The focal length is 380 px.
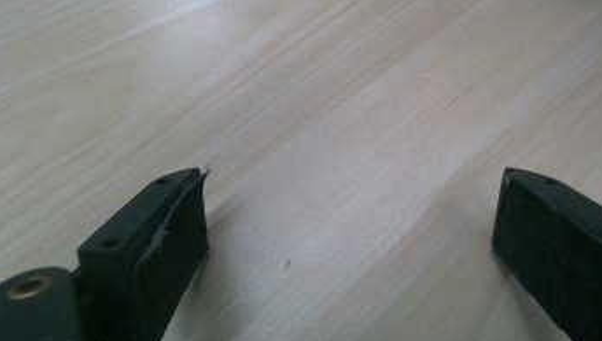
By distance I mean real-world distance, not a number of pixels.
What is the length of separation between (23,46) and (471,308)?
176mm

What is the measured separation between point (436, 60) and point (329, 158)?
2.26 inches

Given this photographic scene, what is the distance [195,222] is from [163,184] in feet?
0.036

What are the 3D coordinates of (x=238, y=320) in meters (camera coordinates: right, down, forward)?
(-0.016, 0.038, 0.096)

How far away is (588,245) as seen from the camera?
6.4 centimetres

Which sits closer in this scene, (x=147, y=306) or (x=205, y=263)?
(x=147, y=306)

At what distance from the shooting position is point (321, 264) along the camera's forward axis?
103mm

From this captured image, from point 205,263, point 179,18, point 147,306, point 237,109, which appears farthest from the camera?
point 179,18

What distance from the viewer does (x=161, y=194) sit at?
7.7 cm

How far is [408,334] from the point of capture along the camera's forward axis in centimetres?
9.4

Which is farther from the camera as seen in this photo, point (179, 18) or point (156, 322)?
point (179, 18)

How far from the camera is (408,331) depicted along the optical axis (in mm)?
94

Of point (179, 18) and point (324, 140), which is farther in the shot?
point (179, 18)

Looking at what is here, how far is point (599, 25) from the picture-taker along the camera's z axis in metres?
0.143

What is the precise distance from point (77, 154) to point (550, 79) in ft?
0.529

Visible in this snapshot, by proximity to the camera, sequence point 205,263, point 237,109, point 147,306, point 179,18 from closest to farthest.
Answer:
point 147,306 → point 205,263 → point 237,109 → point 179,18

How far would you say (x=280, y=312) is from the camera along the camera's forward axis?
9.7 cm

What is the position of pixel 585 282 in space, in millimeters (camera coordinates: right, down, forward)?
(50, 20, 65)

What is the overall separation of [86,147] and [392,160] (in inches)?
3.80

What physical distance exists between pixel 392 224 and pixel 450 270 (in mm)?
19

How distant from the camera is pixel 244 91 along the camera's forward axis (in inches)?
5.16

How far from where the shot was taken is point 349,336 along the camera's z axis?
0.309 feet

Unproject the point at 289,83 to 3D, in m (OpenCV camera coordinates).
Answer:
(-0.004, -0.031, 0.132)
